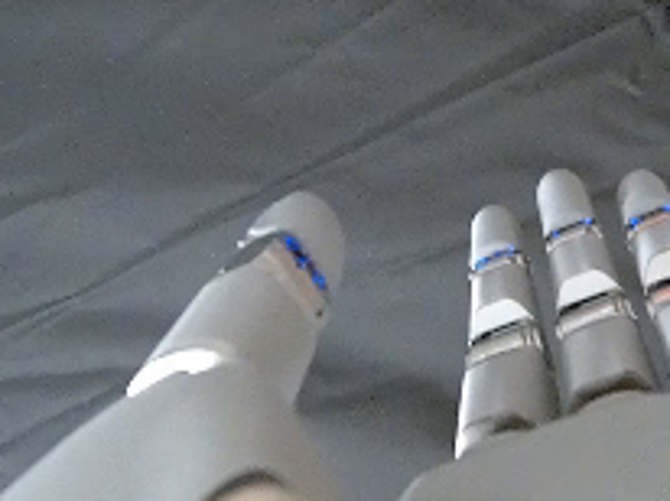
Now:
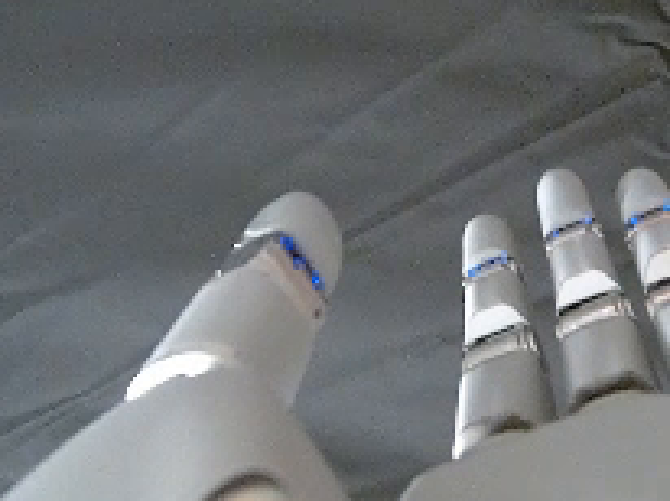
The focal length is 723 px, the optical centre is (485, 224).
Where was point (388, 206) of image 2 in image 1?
[371, 129]
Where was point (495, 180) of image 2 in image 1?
[478, 107]
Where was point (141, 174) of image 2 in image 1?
[127, 85]
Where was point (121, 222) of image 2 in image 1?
[108, 133]
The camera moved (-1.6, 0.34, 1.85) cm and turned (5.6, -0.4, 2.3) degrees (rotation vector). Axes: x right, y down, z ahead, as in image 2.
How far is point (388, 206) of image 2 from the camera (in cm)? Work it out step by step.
Same point in image 1: (371, 129)
Lens distortion: small, but non-square pixels can throw off triangulation
Depth: about 57.9 cm
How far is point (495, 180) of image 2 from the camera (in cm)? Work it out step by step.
Same point in image 1: (478, 107)
Lens distortion: small, but non-square pixels can throw off triangulation
Depth: about 55.5 cm
